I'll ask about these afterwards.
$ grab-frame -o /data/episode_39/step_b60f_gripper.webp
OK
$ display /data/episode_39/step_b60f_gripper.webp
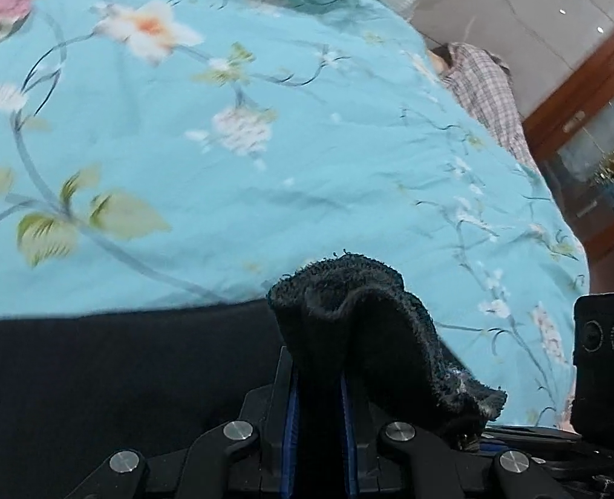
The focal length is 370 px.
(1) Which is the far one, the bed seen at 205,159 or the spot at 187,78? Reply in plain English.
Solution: The spot at 187,78, by depth.
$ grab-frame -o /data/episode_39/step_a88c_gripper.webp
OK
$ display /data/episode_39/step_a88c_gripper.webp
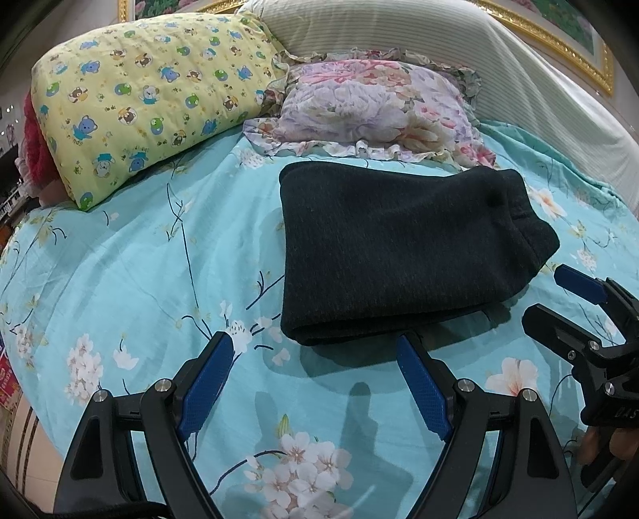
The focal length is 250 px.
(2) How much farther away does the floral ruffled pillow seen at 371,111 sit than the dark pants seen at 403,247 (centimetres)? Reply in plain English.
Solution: By about 19.6 centimetres.
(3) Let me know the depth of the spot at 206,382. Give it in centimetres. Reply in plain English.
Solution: Close to 8.2 centimetres.
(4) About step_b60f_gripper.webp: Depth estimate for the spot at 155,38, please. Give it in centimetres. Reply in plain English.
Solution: I'd estimate 28.3 centimetres.
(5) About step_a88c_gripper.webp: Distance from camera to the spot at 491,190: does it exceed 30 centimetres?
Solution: No.
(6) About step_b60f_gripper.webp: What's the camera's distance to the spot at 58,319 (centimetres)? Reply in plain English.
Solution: About 13.2 centimetres from the camera.
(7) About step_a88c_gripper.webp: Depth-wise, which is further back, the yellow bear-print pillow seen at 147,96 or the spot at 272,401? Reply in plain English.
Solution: The yellow bear-print pillow seen at 147,96 is farther.
